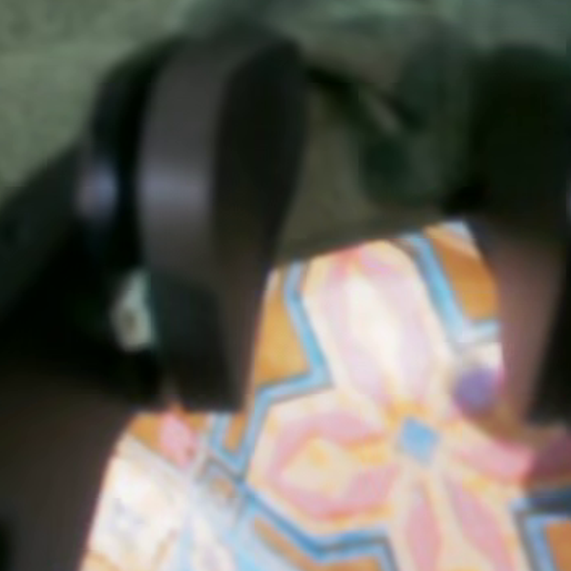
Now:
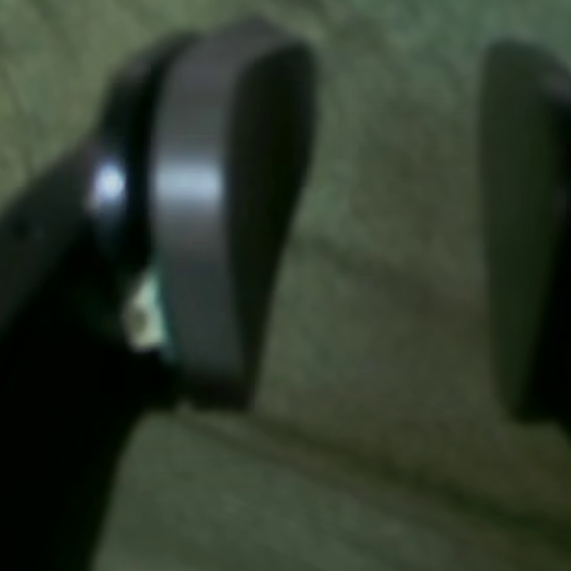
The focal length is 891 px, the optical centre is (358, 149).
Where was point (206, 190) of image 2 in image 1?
moved
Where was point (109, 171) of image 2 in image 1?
on the gripper
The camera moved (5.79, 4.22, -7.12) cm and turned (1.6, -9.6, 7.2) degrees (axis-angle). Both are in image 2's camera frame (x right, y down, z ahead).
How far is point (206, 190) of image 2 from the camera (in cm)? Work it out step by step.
In image 1: it moved, so can't triangulate
Depth by eye ≈ 8.4 cm
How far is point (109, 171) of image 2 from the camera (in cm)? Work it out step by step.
In image 1: it moves with the camera, so can't triangulate
Depth by eye ≈ 8.6 cm
